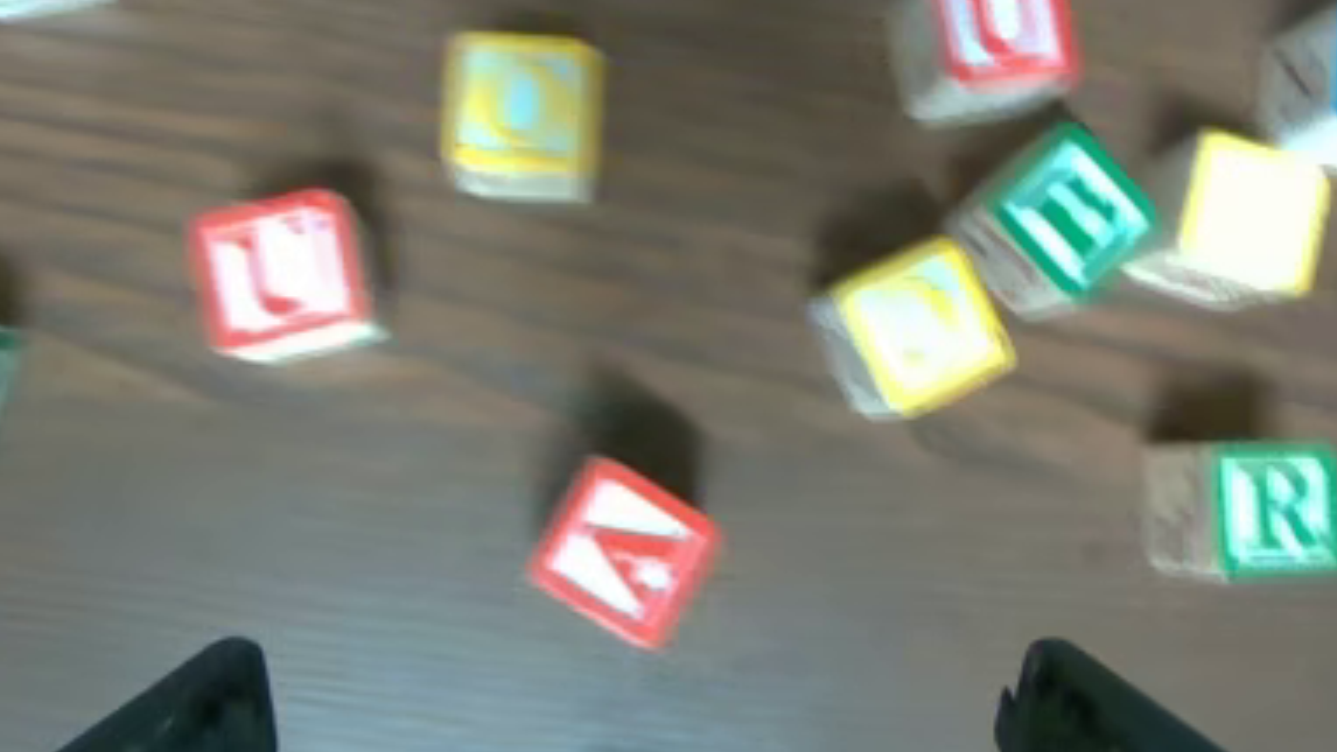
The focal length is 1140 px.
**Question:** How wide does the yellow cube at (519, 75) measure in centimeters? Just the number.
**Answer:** 3.3

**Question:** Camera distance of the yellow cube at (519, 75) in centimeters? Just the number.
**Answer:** 24.8

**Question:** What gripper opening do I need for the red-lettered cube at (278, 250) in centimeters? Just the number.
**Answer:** 3.4

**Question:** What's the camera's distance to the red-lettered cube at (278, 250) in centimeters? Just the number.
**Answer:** 24.0

